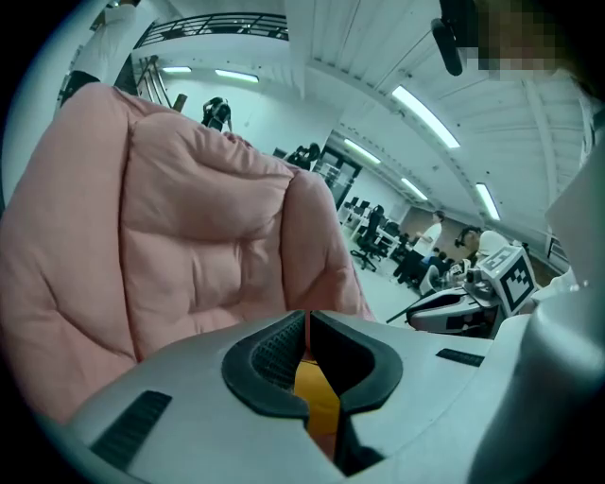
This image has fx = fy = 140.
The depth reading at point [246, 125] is 8.8 feet.
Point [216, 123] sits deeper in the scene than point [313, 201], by 5.3 feet.
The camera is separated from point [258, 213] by 1.0 feet.
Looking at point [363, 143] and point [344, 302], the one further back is point [363, 143].
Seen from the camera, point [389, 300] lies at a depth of 6.3 feet.
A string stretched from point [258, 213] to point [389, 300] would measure 7.7 feet.
